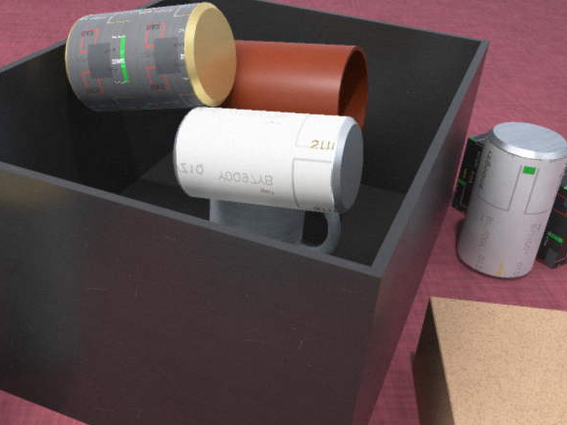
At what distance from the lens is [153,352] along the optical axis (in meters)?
0.39

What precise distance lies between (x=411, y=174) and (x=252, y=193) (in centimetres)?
27.7

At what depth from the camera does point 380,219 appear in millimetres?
691

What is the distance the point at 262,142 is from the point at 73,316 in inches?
6.58

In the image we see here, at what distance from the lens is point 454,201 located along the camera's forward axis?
727mm

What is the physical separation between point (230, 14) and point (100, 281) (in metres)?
0.41

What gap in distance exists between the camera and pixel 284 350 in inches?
14.13

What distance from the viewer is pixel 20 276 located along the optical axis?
1.328ft

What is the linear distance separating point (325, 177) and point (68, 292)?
17.5 centimetres

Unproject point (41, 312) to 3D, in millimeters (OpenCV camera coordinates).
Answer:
(-141, 58, 413)

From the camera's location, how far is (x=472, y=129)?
2.977 ft

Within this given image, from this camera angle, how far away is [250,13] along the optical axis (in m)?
0.71

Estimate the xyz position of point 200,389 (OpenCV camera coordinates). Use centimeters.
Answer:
(-4.6, 9.8, 39.5)

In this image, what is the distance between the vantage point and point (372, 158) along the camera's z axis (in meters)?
0.73

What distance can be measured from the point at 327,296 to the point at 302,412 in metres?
0.08

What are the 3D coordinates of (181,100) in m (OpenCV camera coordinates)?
(-0.074, -0.081, 0.516)

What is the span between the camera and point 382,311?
0.36m

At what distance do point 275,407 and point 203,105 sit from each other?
0.771 ft
